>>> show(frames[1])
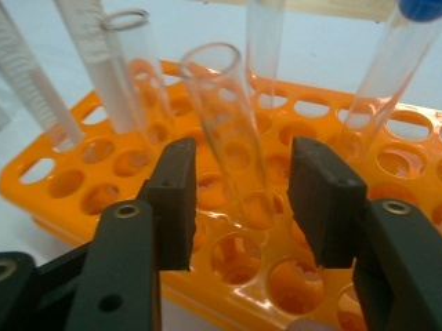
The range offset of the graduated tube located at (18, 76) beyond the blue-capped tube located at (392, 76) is 0.036 m.
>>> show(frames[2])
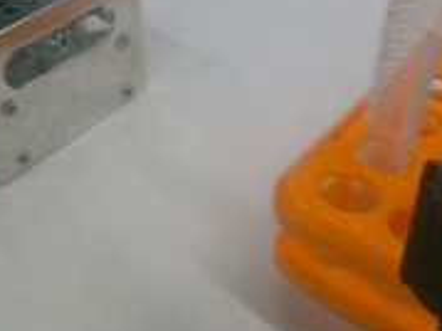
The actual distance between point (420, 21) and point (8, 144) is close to 0.172 m.
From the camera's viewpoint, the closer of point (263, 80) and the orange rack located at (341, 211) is the orange rack located at (341, 211).
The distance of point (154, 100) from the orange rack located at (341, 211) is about 0.150 m.
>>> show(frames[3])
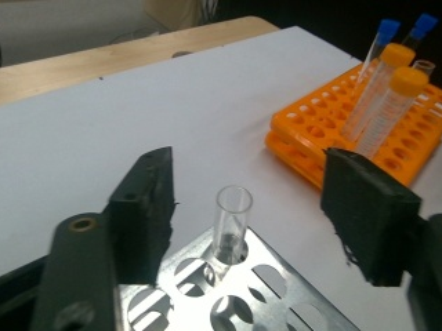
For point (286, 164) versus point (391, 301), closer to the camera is point (391, 301).
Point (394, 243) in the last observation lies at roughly 0.071 m from the camera.
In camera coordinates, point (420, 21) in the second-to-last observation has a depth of 0.161 m.
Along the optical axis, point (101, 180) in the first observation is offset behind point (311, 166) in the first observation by 0.056 m.
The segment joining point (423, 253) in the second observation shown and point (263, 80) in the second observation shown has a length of 0.228 m.
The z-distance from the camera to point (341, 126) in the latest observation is 0.283 m.
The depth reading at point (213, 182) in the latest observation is 0.273 m.
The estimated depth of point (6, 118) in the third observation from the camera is 0.283 m.
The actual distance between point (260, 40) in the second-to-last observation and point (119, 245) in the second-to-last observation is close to 0.169 m.
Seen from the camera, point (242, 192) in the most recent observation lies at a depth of 0.126 m.
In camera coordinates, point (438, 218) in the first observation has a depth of 0.112 m.
